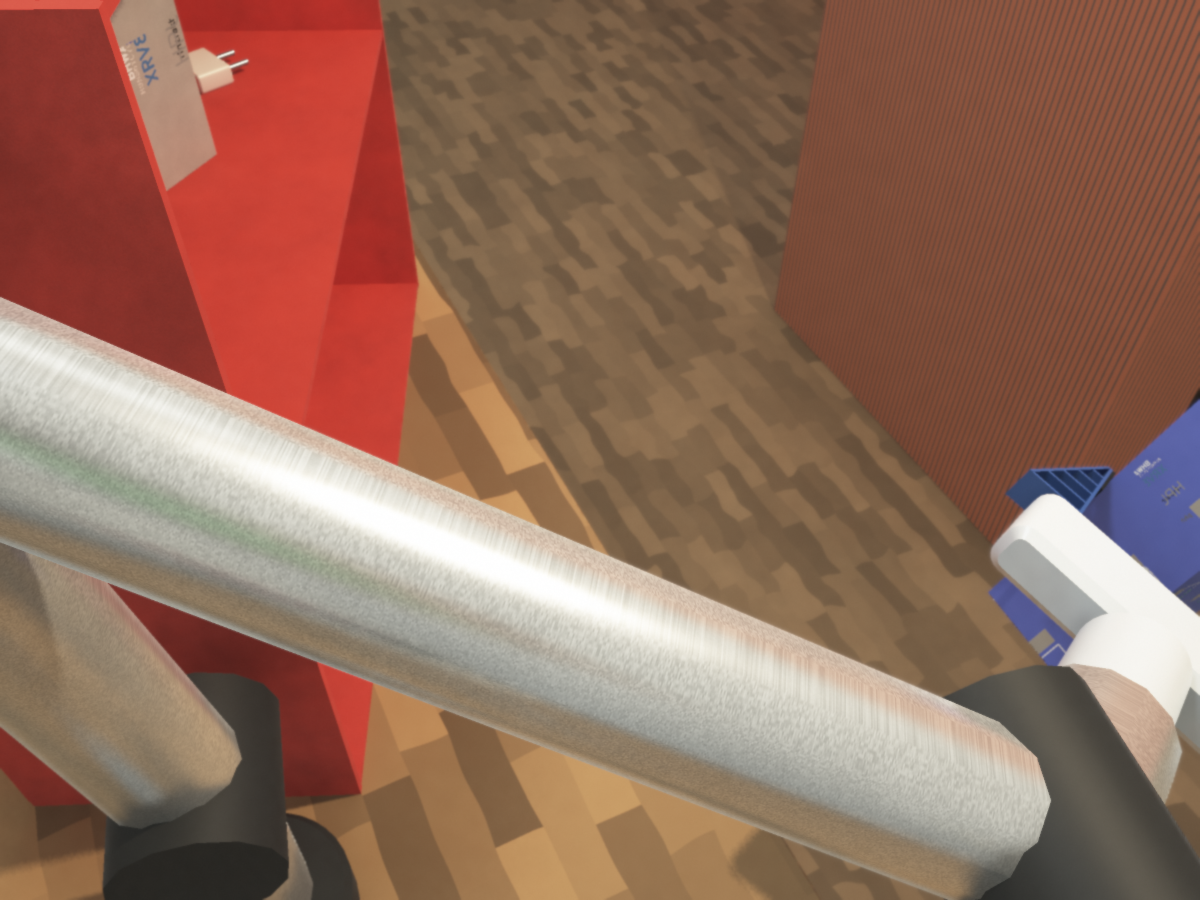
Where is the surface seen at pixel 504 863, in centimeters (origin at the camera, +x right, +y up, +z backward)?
(-5.7, -24.7, -64.2)

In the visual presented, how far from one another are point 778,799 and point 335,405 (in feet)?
2.17

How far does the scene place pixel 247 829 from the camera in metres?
0.46

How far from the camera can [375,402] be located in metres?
0.90

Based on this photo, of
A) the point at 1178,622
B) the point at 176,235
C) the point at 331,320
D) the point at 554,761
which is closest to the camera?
the point at 176,235

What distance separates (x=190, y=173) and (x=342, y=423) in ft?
0.83

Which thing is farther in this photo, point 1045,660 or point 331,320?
point 331,320

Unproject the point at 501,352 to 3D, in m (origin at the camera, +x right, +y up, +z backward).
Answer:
(-0.207, 0.205, -2.258)

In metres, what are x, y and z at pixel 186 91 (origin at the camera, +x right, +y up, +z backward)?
(-0.256, 0.222, -0.665)

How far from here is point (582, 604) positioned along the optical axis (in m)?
0.30

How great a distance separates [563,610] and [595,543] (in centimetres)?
51.6

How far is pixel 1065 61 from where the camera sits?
1439mm

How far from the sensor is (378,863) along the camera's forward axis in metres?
0.64

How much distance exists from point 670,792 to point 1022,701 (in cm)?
12.3

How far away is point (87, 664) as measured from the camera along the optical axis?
379 millimetres

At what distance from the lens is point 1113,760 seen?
34.2cm

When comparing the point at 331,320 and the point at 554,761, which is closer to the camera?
the point at 554,761

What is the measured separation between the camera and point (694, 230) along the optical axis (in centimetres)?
256.5

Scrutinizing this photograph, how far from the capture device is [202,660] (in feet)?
1.81

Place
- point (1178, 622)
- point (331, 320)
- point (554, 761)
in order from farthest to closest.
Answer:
point (331, 320) > point (554, 761) > point (1178, 622)

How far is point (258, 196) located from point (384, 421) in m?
0.25

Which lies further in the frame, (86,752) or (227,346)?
(227,346)

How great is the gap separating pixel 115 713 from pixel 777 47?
3174mm
